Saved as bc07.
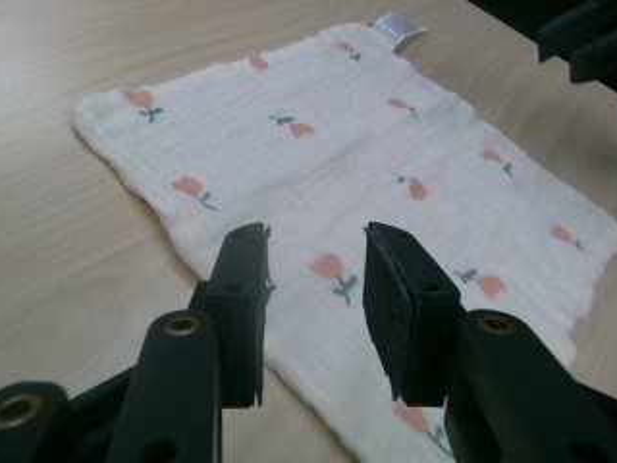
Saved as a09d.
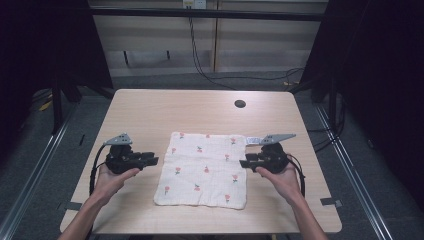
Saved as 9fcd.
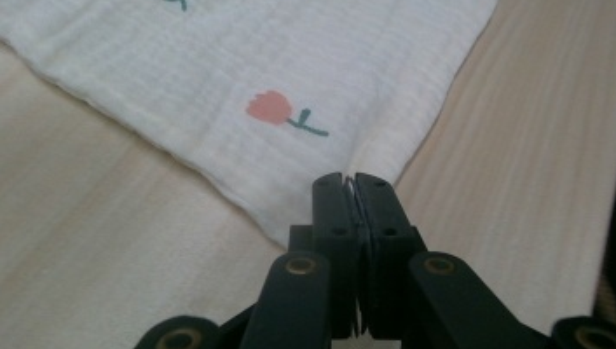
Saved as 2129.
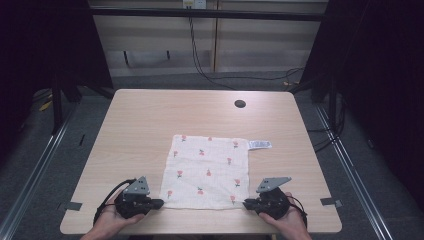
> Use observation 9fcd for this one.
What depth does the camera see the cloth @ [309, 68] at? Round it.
16 cm.
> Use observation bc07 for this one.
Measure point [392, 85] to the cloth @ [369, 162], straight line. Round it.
11 cm.
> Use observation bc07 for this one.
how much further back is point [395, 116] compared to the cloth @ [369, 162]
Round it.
5 cm.
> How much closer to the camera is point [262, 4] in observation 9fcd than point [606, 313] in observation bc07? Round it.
9 cm.
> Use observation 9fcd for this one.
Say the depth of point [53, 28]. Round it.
16 cm.
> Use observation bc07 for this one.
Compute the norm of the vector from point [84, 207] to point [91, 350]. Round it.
7 cm.
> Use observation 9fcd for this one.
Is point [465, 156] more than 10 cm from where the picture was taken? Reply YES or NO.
YES.
